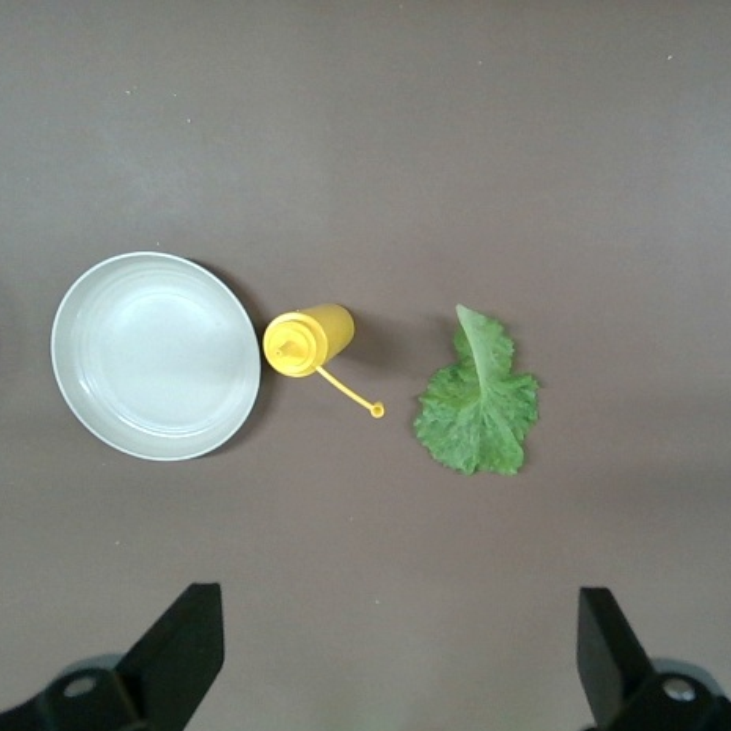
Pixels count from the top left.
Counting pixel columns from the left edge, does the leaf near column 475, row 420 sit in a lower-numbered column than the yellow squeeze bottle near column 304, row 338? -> no
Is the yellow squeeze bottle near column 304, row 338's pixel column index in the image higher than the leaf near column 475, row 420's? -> no
